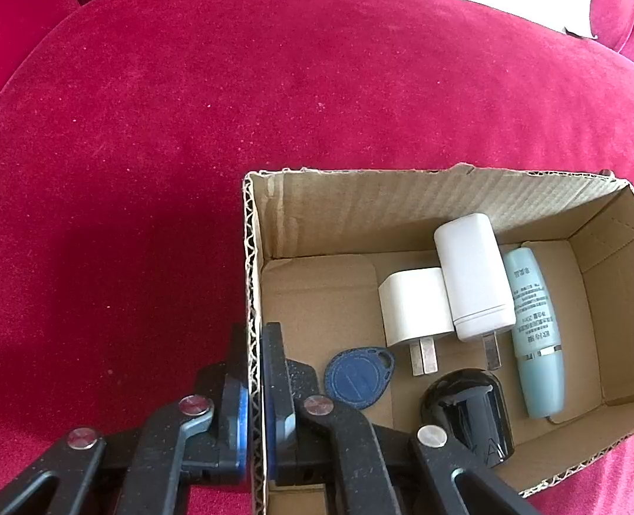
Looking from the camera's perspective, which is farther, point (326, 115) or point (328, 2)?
point (328, 2)

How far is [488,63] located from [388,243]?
8.61 inches

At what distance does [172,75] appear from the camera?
22.6cm

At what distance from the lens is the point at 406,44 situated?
257 mm

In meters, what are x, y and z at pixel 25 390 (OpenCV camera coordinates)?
(-0.147, 0.074, 0.133)

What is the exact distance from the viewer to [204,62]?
233mm

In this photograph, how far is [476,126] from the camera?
0.23 m

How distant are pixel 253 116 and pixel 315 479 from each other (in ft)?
0.67

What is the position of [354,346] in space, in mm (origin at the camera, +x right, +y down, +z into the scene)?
(18, 40, 162)

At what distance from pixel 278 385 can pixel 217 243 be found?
0.10 m

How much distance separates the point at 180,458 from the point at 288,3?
347 millimetres

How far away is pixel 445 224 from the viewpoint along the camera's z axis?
160 millimetres

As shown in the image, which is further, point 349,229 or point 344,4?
point 344,4

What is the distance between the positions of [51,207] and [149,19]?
21.5 centimetres

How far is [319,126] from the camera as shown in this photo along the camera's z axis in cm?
21.3

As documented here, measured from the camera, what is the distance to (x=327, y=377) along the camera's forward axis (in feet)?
0.51

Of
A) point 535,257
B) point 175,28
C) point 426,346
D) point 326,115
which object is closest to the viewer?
point 426,346

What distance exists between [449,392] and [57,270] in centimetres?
20.5

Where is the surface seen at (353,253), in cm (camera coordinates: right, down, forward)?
(1.8, -0.2, 17.8)

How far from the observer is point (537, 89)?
0.26 meters

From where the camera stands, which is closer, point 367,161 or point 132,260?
point 132,260

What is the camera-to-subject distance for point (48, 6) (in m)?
0.26

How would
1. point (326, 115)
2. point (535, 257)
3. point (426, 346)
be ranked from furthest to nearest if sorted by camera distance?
1. point (326, 115)
2. point (535, 257)
3. point (426, 346)
